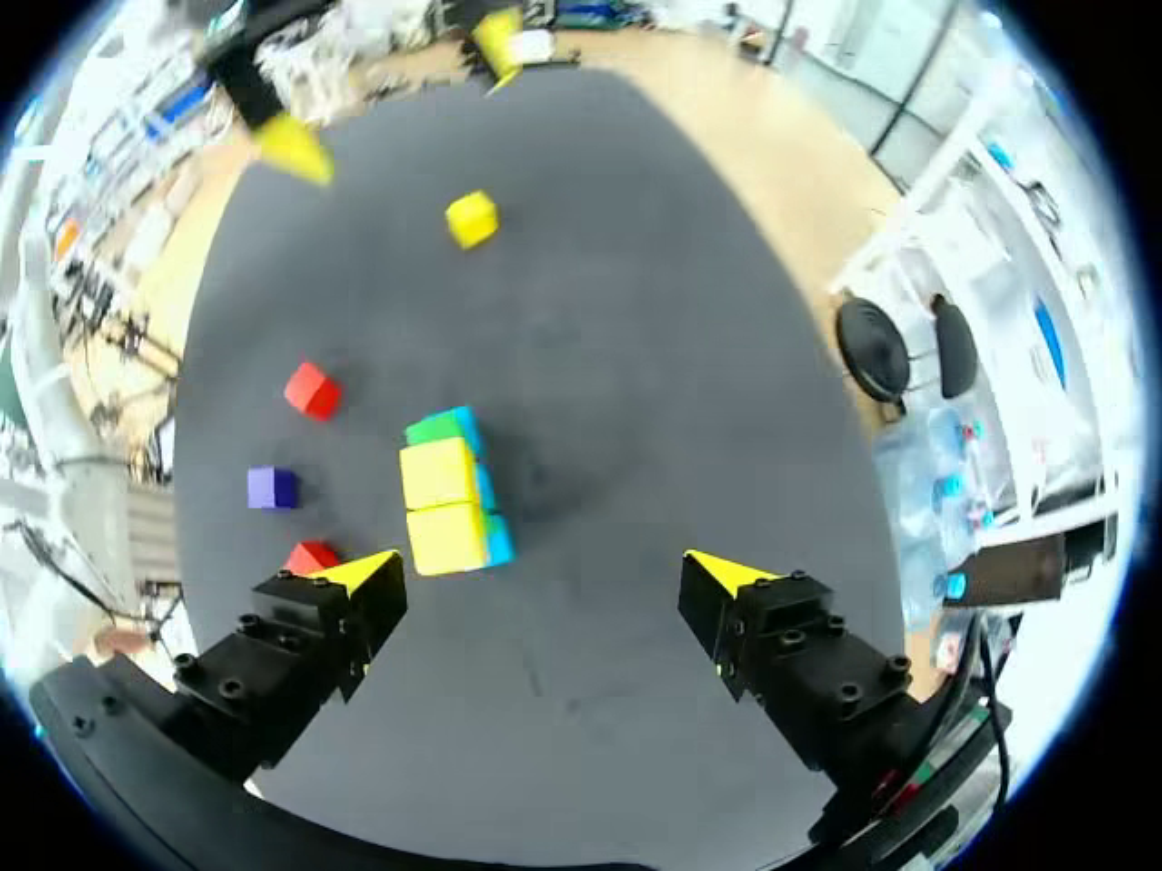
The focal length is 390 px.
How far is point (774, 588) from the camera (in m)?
0.07
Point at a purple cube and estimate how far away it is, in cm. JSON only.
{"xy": [273, 489], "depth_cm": 22.2}
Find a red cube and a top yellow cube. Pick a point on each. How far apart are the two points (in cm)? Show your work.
Red cube: pixel (313, 391), depth ≈ 24.4 cm
Top yellow cube: pixel (438, 470), depth ≈ 17.3 cm
Gap across the image ≈ 13.3 cm
Depth gap = 24.4 - 17.3 = 7.1 cm
Total distance = √(gap across the image² + depth gap²) = √(13.3² + 7.1²) = 15.1 cm
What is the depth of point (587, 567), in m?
0.25
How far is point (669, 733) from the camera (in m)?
0.21
